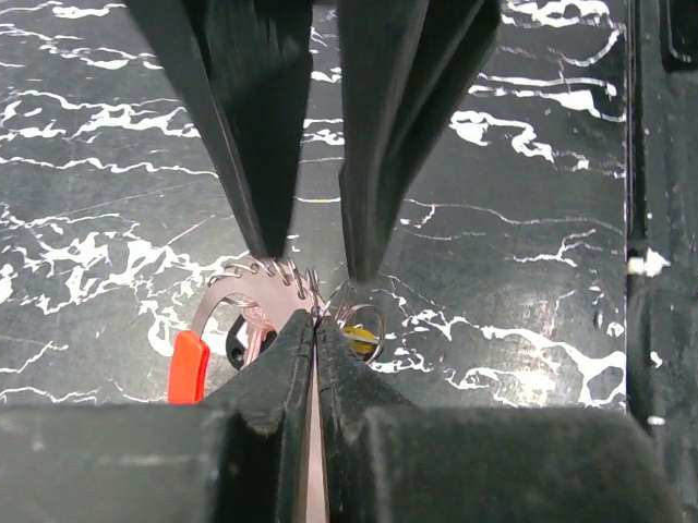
<question>Is the distance from the camera to the surface at column 11, row 190 greater than the distance to the surface at column 214, row 58?
a: No
b: Yes</question>
<answer>b: Yes</answer>
<question>Going by depth from the camera, is the surface at column 310, row 193 the nearer one relative to the surface at column 683, row 465?
a: No
b: Yes</question>
<answer>a: No</answer>
<question>Find the distance between the surface at column 2, row 373 and the camera.
a: 23 cm
b: 147 cm
c: 42 cm
d: 79 cm</question>
<answer>a: 23 cm</answer>
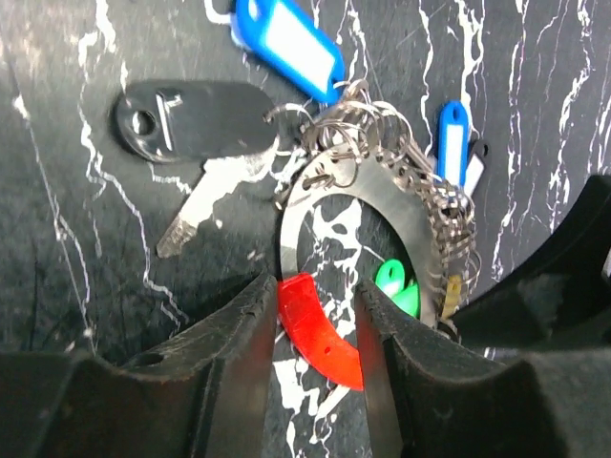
<question>Is the distance from the camera to the surface at column 488, row 45 greater than the distance to the surface at column 305, row 206?
a: Yes
b: No</question>
<answer>a: Yes</answer>
<question>Going by depth from the camera, is the surface at column 118, row 59 the nearer one relative to the surface at column 268, row 83?
a: No
b: Yes</question>
<answer>b: Yes</answer>
<question>Find the distance between the surface at column 74, row 119 and the camera.
a: 5 cm
b: 10 cm
c: 41 cm
d: 20 cm</question>
<answer>b: 10 cm</answer>
